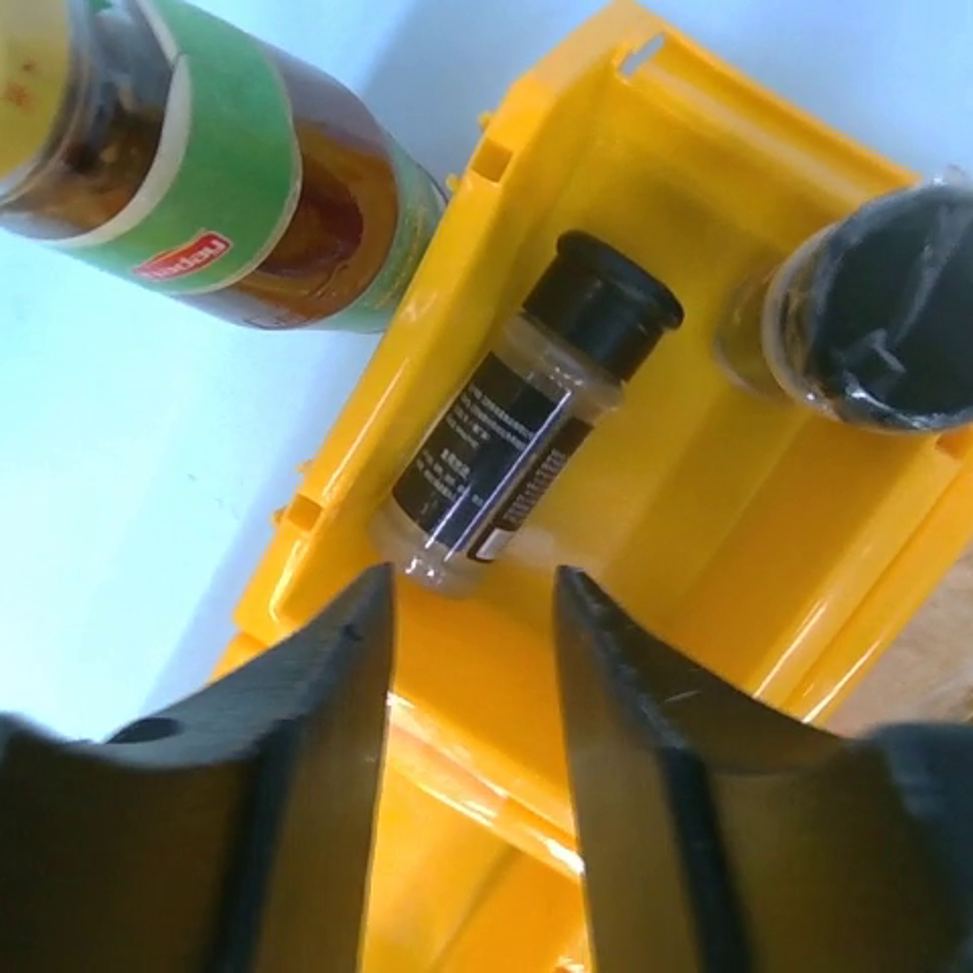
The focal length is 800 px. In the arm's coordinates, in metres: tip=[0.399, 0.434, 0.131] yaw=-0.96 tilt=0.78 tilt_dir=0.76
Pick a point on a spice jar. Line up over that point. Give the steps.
Spice jar: pixel (909, 319)
Going straight down, the gripper lands at: (512, 523)
Gap right in the image ~ 0.075 m
Gap up in the image ~ 0.048 m
Image right, in the arm's axes = (cos(yaw), sin(yaw)) = (cos(-0.96), sin(-0.96)) = (0.574, -0.819)
Image up, in the arm's axes = (-sin(yaw), cos(yaw)) = (0.819, 0.574)
Move = gap right * image right + gap up * image up = 0.075 * (0.574, -0.819) + 0.048 * (0.819, 0.574) = (0.082, -0.034) m
New position = tip + move = (0.399, 0.434) + (0.082, -0.034) = (0.481, 0.400) m
Distance to move = sqrt(0.082**2 + (-0.034)**2) = 0.089 m
Lined up before moving (within 0.02 m)? 0.089 >= 0.02, so no
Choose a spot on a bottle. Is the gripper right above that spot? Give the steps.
Bottle: pixel (562, 355)
Going straight down, the gripper lands at: (512, 523)
Gap right in the image ~ 0.013 m
Gap up in the image ~ 0.045 m
Image right, in the arm's axes = (cos(yaw), sin(yaw)) = (cos(-0.96), sin(-0.96)) = (0.574, -0.819)
Image up, in the arm's axes = (-sin(yaw), cos(yaw)) = (0.819, 0.574)
Move = gap right * image right + gap up * image up = 0.013 * (0.574, -0.819) + 0.045 * (0.819, 0.574) = (0.044, 0.015) m
New position = tip + move = (0.399, 0.434) + (0.044, 0.015) = (0.443, 0.449) m
Distance to move = sqrt(0.044**2 + 0.015**2) = 0.046 m
Lined up (within 0.02 m)? 0.046 >= 0.02, so no
